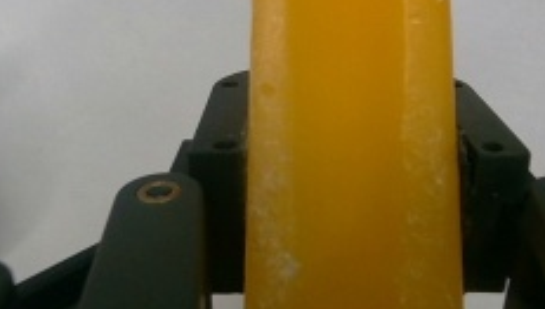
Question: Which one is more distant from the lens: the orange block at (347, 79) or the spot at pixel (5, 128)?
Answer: The spot at pixel (5, 128)

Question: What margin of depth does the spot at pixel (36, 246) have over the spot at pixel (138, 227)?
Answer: 13.1 cm

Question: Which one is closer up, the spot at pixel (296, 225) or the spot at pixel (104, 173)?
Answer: The spot at pixel (296, 225)

